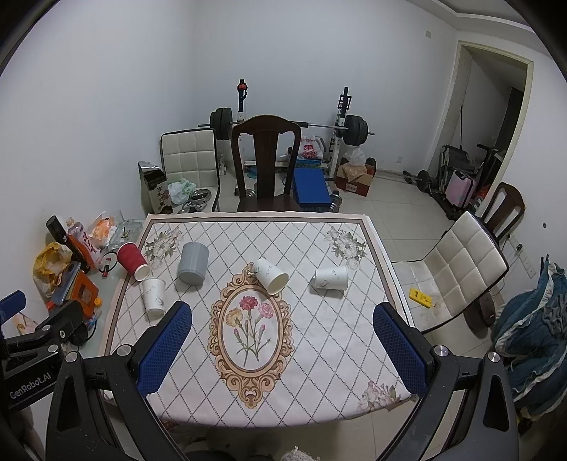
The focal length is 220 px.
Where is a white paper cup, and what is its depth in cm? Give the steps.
Pixel: (270, 276)
Opposite edges: (252, 266), (283, 287)
Size in pixels = sqrt((283 - 252)**2 + (287 - 266)**2) = 37 px
Real size ~ 10.4 cm
Distance from the camera = focal length * real size / size in pixels = 220 * 10.4 / 37 = 61.8 cm
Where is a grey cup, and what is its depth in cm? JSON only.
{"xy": [191, 269], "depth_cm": 55.1}
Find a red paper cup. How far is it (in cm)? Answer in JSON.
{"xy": [130, 258], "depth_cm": 56.3}
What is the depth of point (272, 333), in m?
0.522
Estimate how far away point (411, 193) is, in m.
2.478
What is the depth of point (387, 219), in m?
2.039
